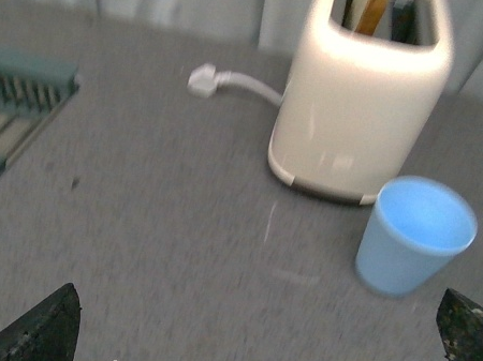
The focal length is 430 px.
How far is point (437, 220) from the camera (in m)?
0.370
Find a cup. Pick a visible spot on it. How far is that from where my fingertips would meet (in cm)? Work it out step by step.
Where the fingertips would meet: at (259, 301), depth ≈ 10.2 cm
Cup: at (421, 225), depth ≈ 38.4 cm
Ahead = object depth − fingertip depth = 38.4 − 10.2 = 28.2 cm
Right of the fingertips ≈ 17.4 cm
Down from the fingertips ≈ -1.7 cm
Straight-line distance = √(ahead² + right² + down²) = √(28.2² + 17.4² + (-1.7)²) = 33.2 cm
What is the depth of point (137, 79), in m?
0.583
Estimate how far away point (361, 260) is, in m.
0.386
